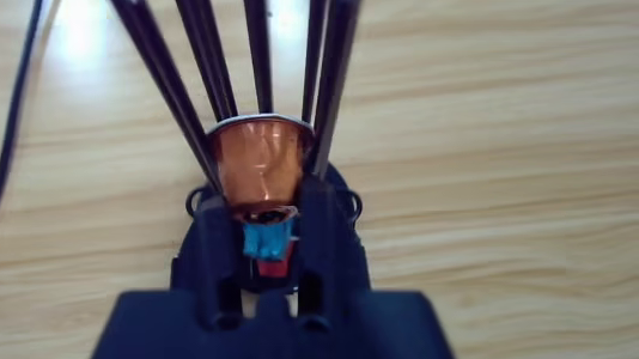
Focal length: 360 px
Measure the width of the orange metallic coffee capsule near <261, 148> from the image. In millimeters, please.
approx. 26mm
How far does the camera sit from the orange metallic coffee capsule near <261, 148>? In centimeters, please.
approx. 10.7cm
